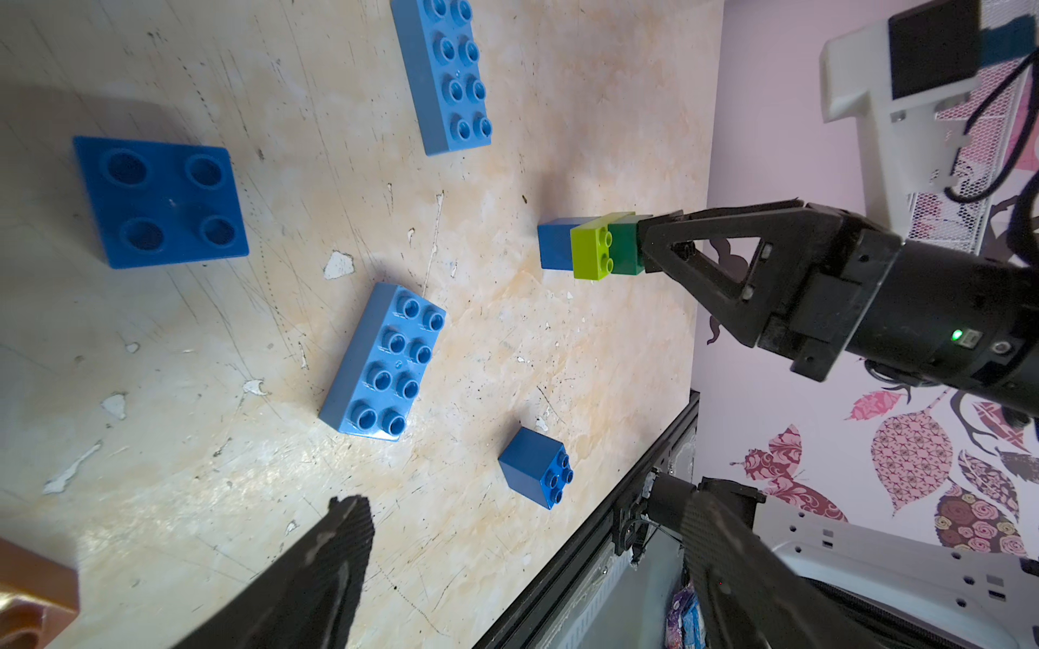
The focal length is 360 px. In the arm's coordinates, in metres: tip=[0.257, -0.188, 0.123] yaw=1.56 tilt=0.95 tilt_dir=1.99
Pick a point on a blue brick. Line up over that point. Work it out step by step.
Blue brick: at (164, 194)
Going straight down, the gripper lands at: (351, 424)
Gap right in the image ≈ -0.050 m
Gap up in the image ≈ 0.079 m
Image right, in the arm's axes = (cos(yaw), sin(yaw)) = (cos(1.56), sin(1.56)) = (0.011, 1.000)
Image up, in the arm's axes = (-sin(yaw), cos(yaw)) = (-1.000, 0.011)
Move = gap right × image right + gap up × image up = -0.050 × (0.011, 1.000) + 0.079 × (-1.000, 0.011) = (-0.080, -0.049) m
Target = tip + move = (0.257, -0.188) + (-0.080, -0.049) = (0.177, -0.237) m
Length of the move = √((-0.080)² + (-0.049)²) = 0.094 m
Already lined up (within 0.02 m)? 0.094 ≥ 0.02, so no
